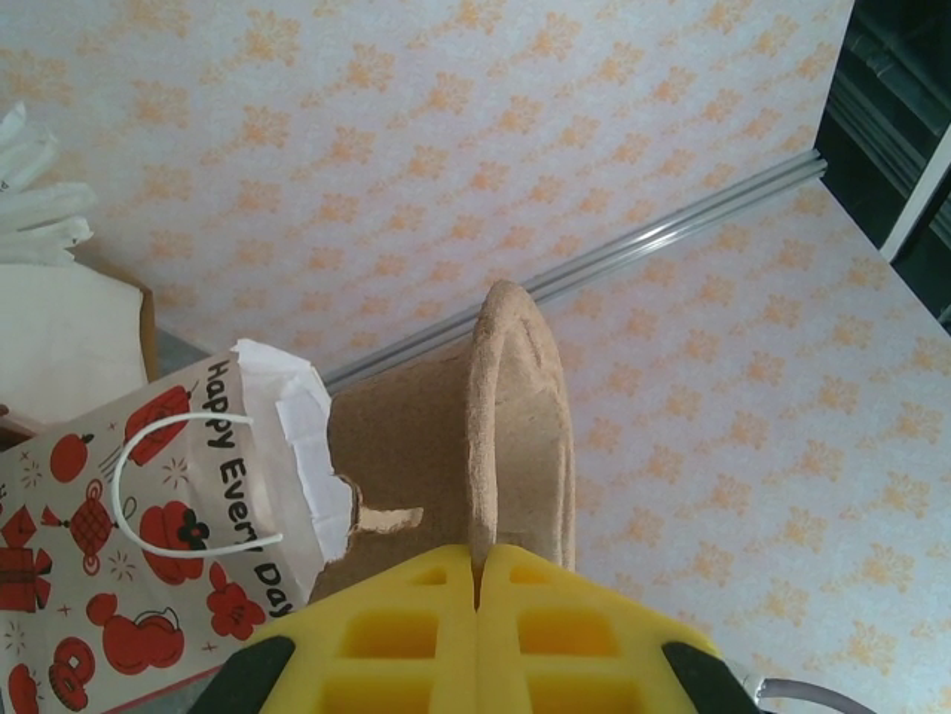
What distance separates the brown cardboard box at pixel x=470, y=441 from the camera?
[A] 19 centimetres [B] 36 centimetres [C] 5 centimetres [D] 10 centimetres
[D]
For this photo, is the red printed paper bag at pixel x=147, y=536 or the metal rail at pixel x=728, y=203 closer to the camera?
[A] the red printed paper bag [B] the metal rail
[A]
